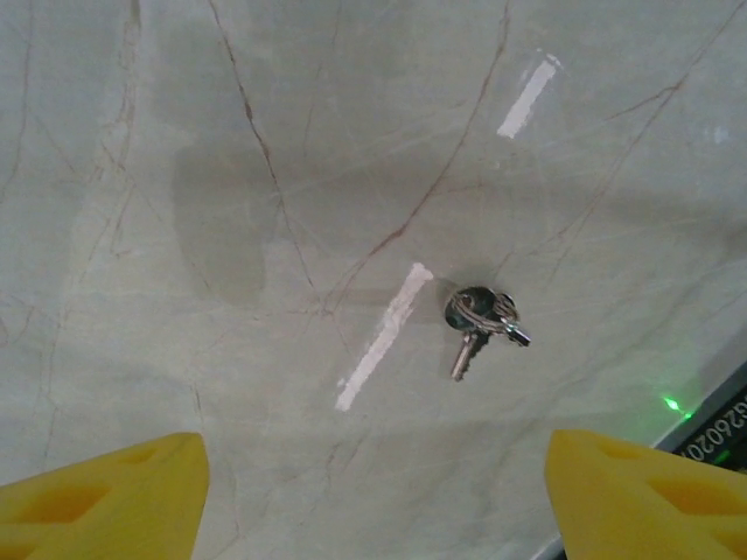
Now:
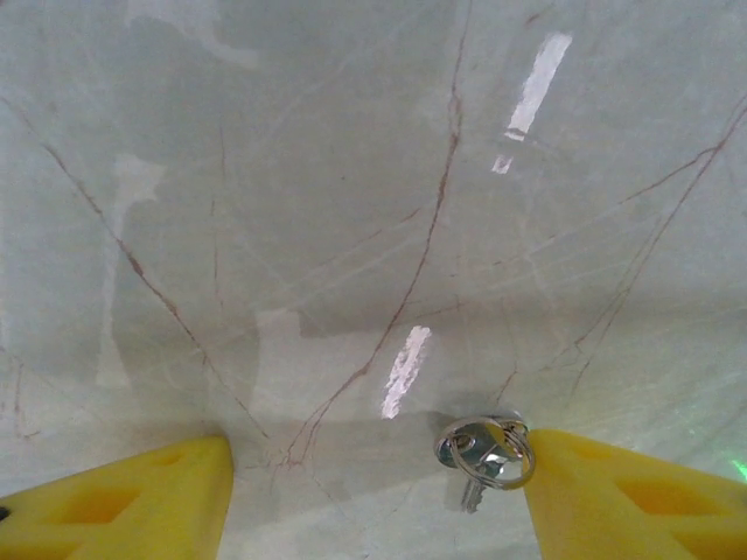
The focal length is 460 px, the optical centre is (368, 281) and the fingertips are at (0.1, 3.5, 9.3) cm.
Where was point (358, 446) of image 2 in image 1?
[380, 303]
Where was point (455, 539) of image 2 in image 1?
[439, 409]
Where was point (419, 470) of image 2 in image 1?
[424, 334]
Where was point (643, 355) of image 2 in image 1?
[606, 252]
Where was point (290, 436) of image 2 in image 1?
[329, 286]
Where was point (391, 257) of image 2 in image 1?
[438, 135]
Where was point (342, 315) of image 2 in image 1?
[393, 180]
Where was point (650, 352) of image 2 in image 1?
[611, 251]
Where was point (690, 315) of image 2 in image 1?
[643, 222]
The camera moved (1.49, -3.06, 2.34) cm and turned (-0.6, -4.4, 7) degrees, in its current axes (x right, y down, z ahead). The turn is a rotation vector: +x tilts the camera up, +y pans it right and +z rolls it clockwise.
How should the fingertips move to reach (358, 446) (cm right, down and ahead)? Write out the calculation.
Same point in image 1: (380, 303)
Lens distortion: small
Without the rotation = (380, 303) rotated by (0.6, 4.4, -7) degrees = (418, 294)
Shift in y = 294 − 446 = -152 px
Pixels from centre = 294 − 281 = 13 px
Depth = (focal length × move down − pixels from centre × move ahead) ÷ shift = (460 × (-3.06) − 13 × 2.34) ÷ (-152) = (-1407.6 − 30.42) ÷ (-152) = -1438.02 ÷ (-152) = 9.5 cm
Right of the camera = (x − centre x) × depth ÷ focal length = (358 − 368) × 9.5 ÷ 460 = -0.2 cm
Down from the camera = (y − centre y) × depth ÷ focal length = (446 − 281) × 9.5 ÷ 460 = 3.4 cm
Offset = (right, down, depth) − fingertips = (-0.2, 3.4, 9.5) − (0.1, 3.5, 9.3) = (-0.3, -0.1, 0.2) cm
Would closing now pinch that exact spot? yes
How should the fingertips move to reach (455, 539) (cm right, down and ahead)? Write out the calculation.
Same point in image 1: (439, 409)
Lens distortion: small
Without the rotation = (439, 409) rotated by (0.6, 4.4, -7) degrees = (490, 394)
Shift in y = 394 − 539 = -145 px
Pixels from centre = 394 − 281 = 113 px
Depth = (focal length × move down − pixels from centre × move ahead) ÷ shift = (460 × (-3.06) − 113 × 2.34) ÷ (-145) = (-1407.6 − 264.42) ÷ (-145) = -1672.02 ÷ (-145) = 11.5 cm
Right of the camera = (x − centre x) × depth ÷ focal length = (455 − 368) × 11.5 ÷ 460 = 2.2 cm
Down from the camera = (y − centre y) × depth ÷ focal length = (539 − 281) × 11.5 ÷ 460 = 6.5 cm
Offset = (right, down, depth) − fingertips = (2.2, 6.5, 11.5) − (0.1, 3.5, 9.3) = (2.1, 3.0, 2.2) cm
Would closing now pinch that exact spot? no
